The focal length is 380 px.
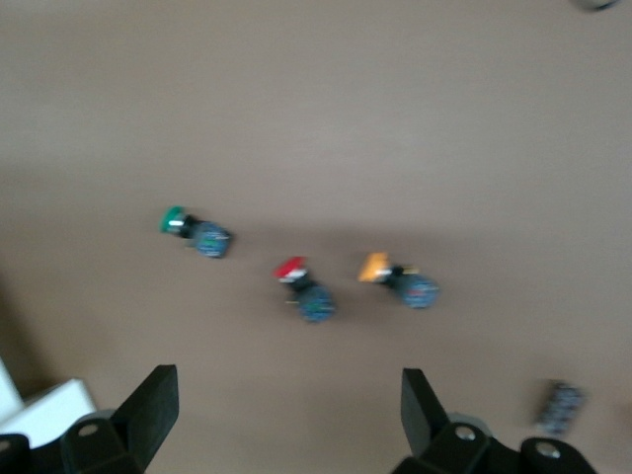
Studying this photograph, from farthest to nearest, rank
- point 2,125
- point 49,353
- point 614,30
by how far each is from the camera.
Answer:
point 49,353 → point 2,125 → point 614,30

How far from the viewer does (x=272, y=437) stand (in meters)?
0.51

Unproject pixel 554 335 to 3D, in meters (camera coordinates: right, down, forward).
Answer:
(0.281, 0.115, 0.450)

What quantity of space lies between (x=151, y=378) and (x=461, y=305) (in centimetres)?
39.8

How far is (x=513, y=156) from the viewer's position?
42.8 centimetres

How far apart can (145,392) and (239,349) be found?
38.0 cm

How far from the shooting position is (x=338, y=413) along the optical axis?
49.2cm

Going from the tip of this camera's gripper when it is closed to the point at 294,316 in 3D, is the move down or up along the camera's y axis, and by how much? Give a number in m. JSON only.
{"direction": "down", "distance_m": 0.038}

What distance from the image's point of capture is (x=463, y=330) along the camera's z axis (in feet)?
1.51

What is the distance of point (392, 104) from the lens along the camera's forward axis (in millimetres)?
434

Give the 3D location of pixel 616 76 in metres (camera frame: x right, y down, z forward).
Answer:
(0.320, -0.174, 0.407)

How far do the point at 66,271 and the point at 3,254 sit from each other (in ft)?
0.30

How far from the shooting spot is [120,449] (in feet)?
0.34

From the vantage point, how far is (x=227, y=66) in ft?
1.47

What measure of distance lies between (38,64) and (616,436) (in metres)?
0.84

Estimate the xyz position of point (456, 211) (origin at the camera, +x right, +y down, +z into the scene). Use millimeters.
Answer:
(160, -31, 442)

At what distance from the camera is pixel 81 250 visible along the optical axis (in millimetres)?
497

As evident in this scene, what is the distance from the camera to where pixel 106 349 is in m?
0.51

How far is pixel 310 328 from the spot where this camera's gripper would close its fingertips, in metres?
0.32

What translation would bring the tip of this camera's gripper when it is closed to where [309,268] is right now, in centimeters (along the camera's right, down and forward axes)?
(0.0, -2.4, 30.5)

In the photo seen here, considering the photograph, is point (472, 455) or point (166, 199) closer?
point (472, 455)

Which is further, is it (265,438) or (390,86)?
(265,438)

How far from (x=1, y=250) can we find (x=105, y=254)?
0.489 ft

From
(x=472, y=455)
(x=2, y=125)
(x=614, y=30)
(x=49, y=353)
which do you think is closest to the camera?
(x=472, y=455)

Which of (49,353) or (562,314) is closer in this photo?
(562,314)

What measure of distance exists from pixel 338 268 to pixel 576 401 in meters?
0.33

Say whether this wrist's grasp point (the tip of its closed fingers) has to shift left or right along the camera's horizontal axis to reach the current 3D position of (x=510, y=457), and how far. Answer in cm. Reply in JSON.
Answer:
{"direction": "right", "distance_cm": 6.2}
